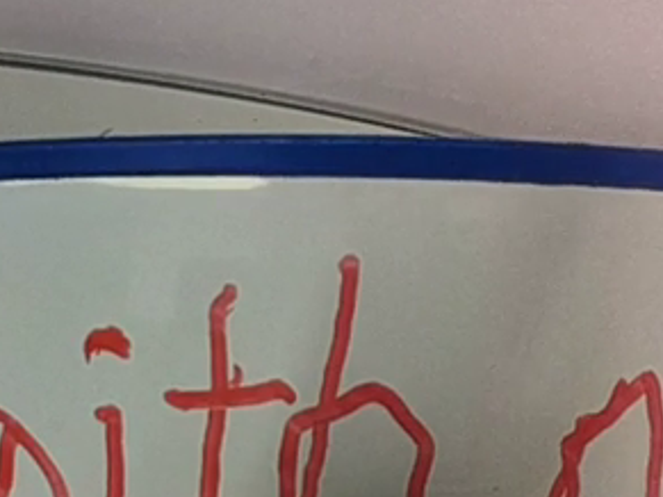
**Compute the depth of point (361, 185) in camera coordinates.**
11 centimetres

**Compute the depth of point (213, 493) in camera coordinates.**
12 centimetres

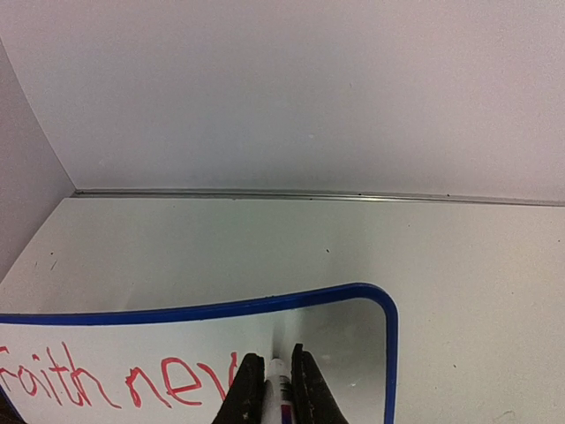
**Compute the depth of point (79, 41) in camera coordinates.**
39 centimetres

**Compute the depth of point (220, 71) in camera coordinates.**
40 centimetres

